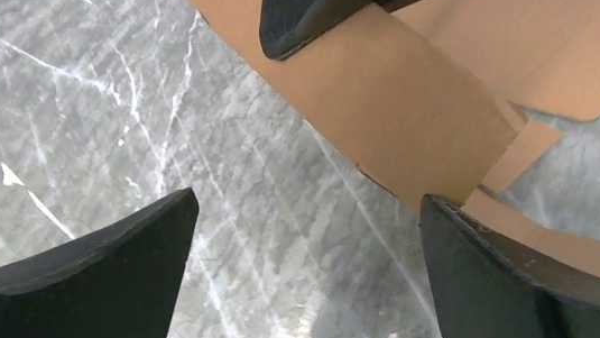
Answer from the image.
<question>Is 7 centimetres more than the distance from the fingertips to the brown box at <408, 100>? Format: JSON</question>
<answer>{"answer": true}</answer>
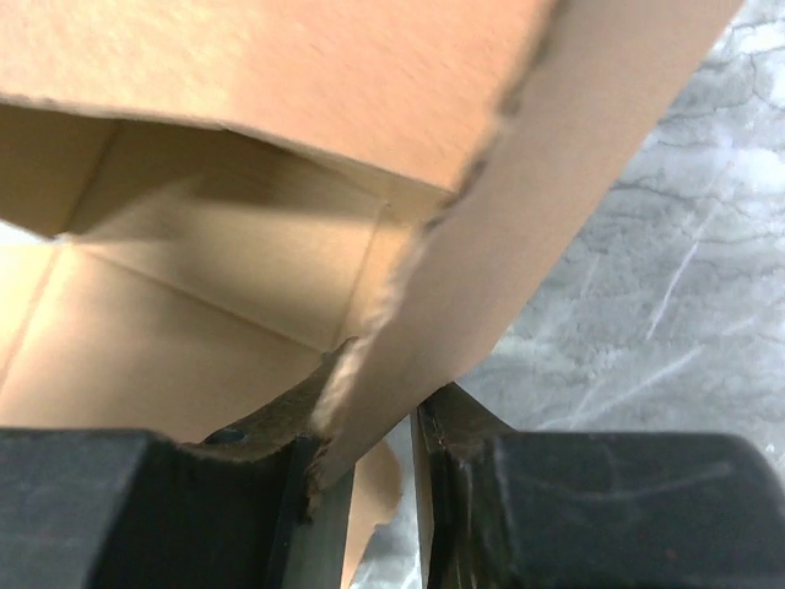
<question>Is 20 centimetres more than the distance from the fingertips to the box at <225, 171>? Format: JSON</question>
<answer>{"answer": true}</answer>
